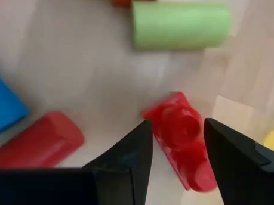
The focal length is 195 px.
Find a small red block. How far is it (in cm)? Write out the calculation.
Pixel: (179, 136)
Edge pixels: (162, 101), (214, 188)
Size in the image = √((214 − 162)² + (188 − 101)²) = 101 px
Physical size ≈ 6.7 cm
Depth = focal length × physical size / size in the image = 195 × 6.7 / 101 = 12.9 cm
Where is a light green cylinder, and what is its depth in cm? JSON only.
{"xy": [182, 25], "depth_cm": 11.7}
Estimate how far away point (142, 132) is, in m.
0.085
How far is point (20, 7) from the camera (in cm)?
12.0
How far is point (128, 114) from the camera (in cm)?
13.9
